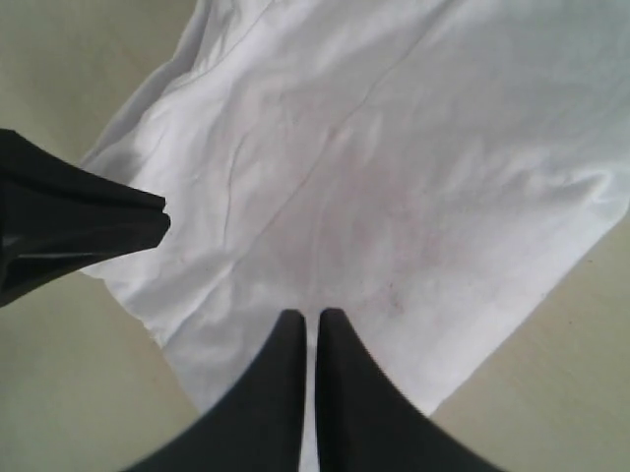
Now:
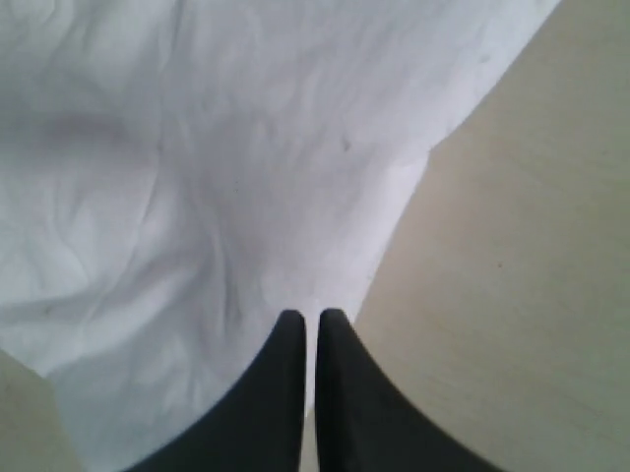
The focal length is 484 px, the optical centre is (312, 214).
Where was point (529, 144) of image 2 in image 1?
out of view
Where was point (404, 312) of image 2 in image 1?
out of view
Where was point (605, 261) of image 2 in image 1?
out of view
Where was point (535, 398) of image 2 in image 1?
out of view
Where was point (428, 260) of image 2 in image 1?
out of view
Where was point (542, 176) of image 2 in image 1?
out of view
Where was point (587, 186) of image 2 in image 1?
out of view
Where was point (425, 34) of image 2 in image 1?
out of view
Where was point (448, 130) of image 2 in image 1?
out of view
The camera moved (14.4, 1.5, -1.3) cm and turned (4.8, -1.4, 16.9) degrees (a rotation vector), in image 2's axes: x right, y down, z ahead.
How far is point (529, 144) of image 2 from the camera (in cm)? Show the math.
In image 1: out of view, so can't triangulate
Depth ~ 17.1 cm
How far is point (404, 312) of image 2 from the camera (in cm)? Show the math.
In image 1: out of view, so can't triangulate
Depth ~ 19.3 cm
